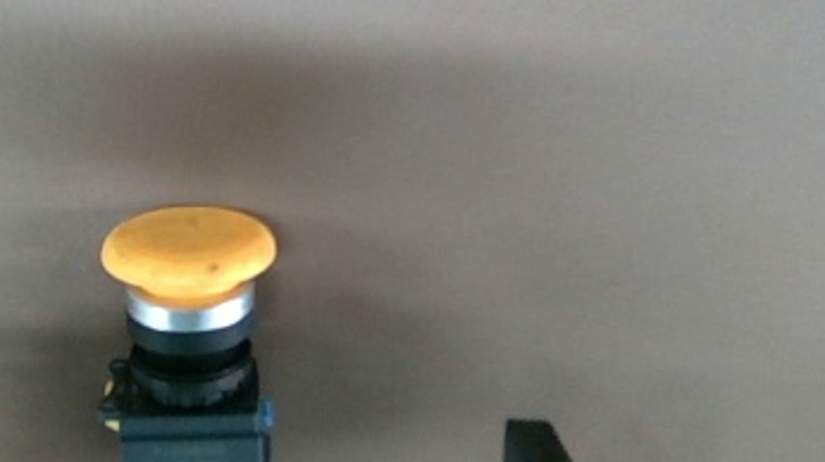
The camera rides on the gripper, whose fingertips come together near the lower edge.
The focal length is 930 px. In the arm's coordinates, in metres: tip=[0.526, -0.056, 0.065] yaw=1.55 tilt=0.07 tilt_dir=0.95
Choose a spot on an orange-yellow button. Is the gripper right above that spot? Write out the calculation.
Orange-yellow button: pixel (187, 256)
Where the gripper would land: (240, 342)
Gap right in the image ~ -0.011 m
Gap up in the image ~ 0.021 m
Image right, in the arm's axes = (cos(yaw), sin(yaw)) = (cos(1.55), sin(1.55)) = (0.021, 1.000)
Image up, in the arm's axes = (-sin(yaw), cos(yaw)) = (-1.000, 0.021)
Move = gap right * image right + gap up * image up = -0.011 * (0.021, 1.000) + 0.021 * (-1.000, 0.021) = (-0.021, -0.011) m
Goal = tip + move = (0.526, -0.056) + (-0.021, -0.011) = (0.505, -0.067) m
Length of the move = sqrt((-0.021)**2 + (-0.011)**2) = 0.024 m
Lined up (within 0.02 m)? 0.024 >= 0.02, so no
